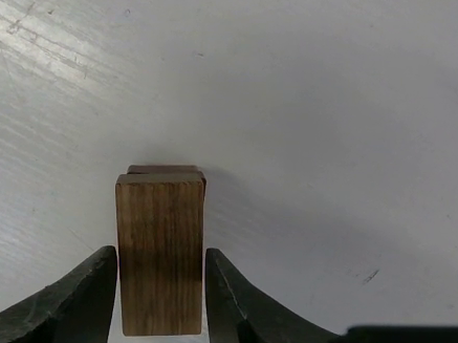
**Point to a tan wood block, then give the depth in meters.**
(160, 255), 0.145 metres

